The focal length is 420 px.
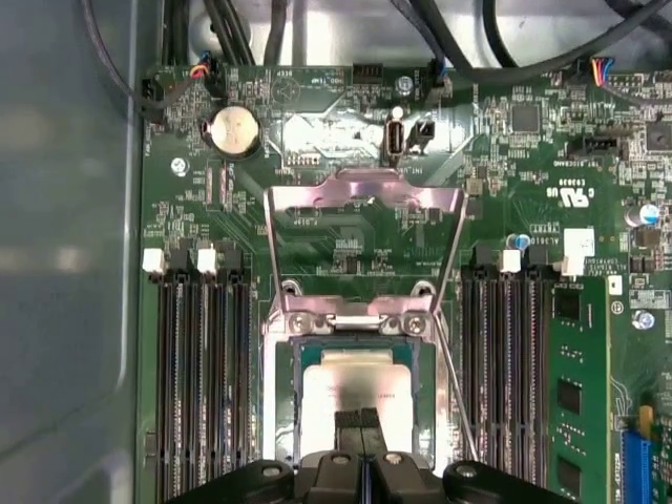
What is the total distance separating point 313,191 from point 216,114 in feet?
0.25

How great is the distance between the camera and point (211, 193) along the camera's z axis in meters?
0.17

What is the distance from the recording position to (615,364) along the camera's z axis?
0.17 metres

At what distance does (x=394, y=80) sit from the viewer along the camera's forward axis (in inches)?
6.98

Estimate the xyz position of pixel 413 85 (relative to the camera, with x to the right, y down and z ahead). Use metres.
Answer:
(0.034, -0.073, 0.177)

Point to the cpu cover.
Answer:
(362, 188)

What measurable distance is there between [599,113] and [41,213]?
0.21 meters

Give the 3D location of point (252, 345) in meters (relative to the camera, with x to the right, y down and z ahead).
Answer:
(-0.033, 0.036, 0.170)

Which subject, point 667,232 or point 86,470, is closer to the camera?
point 86,470

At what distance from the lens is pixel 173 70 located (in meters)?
0.18

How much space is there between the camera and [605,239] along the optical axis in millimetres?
175

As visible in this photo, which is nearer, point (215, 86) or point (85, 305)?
point (85, 305)

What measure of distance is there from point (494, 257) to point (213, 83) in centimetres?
12.9

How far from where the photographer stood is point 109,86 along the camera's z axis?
0.15m

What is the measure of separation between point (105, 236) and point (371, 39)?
143 millimetres

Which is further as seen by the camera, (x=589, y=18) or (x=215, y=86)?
(x=589, y=18)

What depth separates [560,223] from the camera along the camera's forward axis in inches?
6.90

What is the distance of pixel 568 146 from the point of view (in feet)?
0.58
